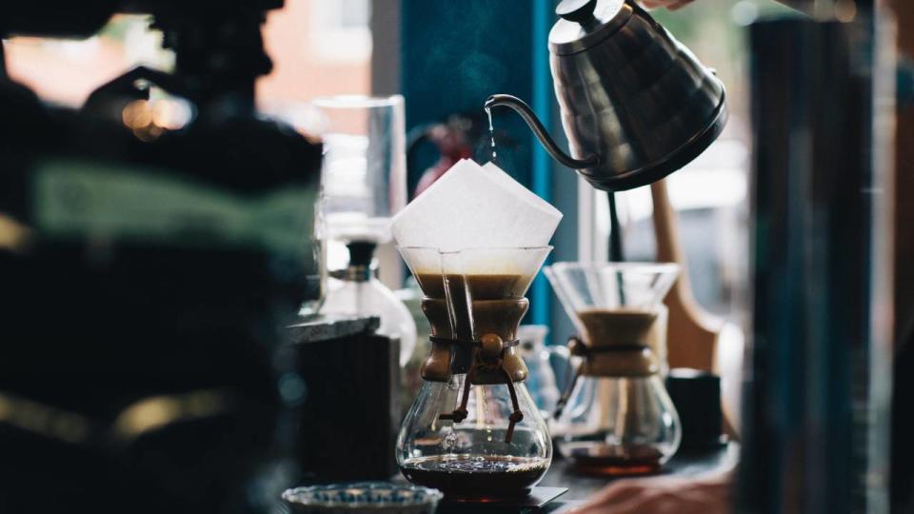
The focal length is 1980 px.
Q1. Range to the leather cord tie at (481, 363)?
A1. ~166cm

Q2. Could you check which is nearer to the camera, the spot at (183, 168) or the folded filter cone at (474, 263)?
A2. the spot at (183, 168)

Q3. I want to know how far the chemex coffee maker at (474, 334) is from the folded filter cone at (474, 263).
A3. ~6cm

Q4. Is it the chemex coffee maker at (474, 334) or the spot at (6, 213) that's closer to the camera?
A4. the spot at (6, 213)

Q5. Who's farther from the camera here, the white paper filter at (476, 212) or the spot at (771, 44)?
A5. the white paper filter at (476, 212)

